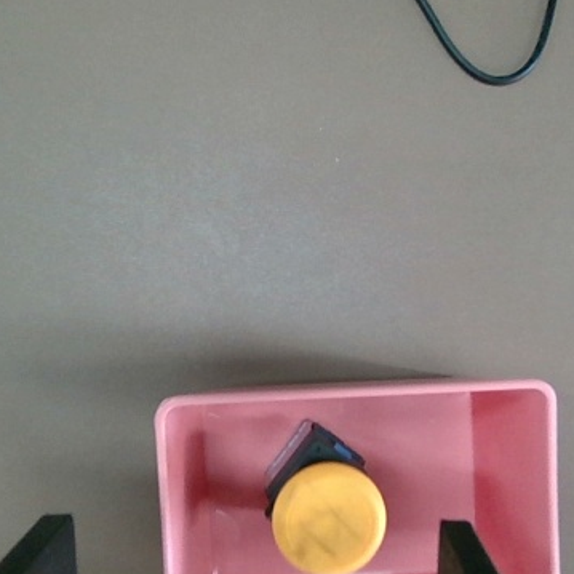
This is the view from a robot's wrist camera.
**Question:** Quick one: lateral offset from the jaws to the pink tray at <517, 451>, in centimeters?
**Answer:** right by 10.0

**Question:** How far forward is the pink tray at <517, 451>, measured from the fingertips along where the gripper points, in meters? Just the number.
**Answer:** 0.089

